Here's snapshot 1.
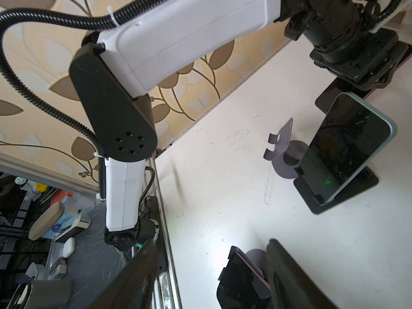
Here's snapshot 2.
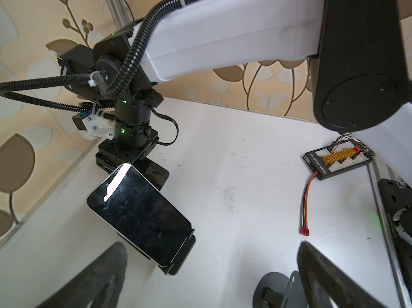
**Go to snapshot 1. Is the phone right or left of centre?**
right

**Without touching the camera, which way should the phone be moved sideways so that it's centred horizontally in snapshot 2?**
right

